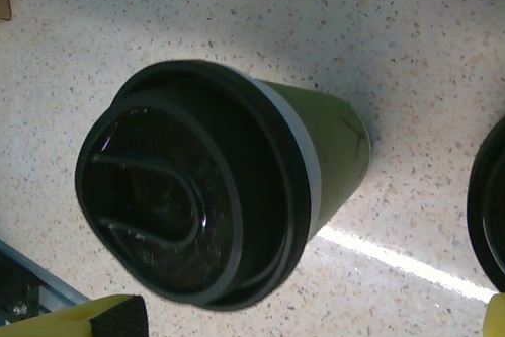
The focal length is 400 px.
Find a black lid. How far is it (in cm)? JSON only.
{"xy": [184, 193], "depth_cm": 12.2}
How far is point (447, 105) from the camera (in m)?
0.202
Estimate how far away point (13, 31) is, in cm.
35.8
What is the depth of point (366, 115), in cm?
22.2
